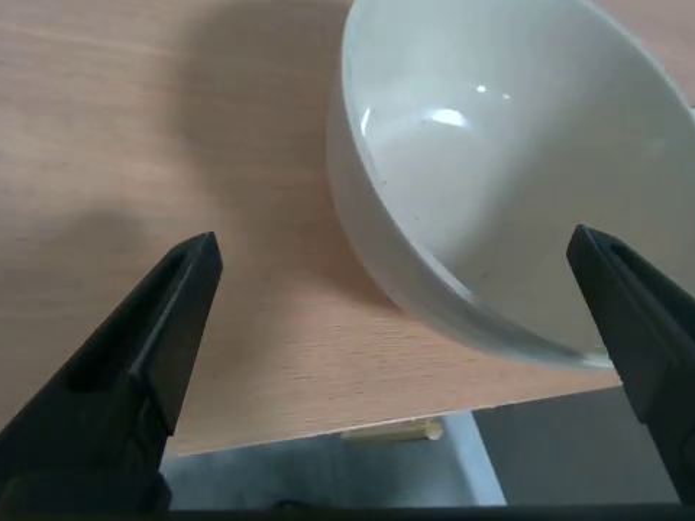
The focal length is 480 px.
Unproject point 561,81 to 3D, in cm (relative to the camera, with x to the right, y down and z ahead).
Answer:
(8.7, -7.3, 18.8)

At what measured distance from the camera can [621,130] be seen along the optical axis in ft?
0.60

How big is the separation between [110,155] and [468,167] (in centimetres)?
13.6

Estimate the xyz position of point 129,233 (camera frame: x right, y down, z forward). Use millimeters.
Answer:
(-67, -8, 147)

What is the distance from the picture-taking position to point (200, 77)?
0.18m

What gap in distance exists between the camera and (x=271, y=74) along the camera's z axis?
0.20m

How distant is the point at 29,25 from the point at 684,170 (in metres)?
0.24

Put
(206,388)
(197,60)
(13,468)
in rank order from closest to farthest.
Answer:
(13,468), (206,388), (197,60)

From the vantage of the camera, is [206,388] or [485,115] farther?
[485,115]

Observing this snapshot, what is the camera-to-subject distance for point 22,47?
0.16m

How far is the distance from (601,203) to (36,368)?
0.651ft

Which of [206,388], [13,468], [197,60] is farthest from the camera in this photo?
[197,60]

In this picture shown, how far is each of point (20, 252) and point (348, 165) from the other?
96mm

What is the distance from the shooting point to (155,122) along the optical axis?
0.17 m

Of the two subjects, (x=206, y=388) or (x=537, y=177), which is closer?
(x=206, y=388)

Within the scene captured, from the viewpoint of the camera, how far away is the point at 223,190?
16.6 cm

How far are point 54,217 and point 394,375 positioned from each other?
0.12m

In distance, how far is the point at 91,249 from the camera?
142 mm

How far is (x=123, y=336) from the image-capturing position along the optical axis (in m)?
0.09

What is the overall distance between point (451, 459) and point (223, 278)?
3.059 feet

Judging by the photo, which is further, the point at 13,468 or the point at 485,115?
the point at 485,115

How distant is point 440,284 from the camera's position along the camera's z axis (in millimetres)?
110

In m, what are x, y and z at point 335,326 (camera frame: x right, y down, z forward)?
(-0.004, 0.022, 0.159)
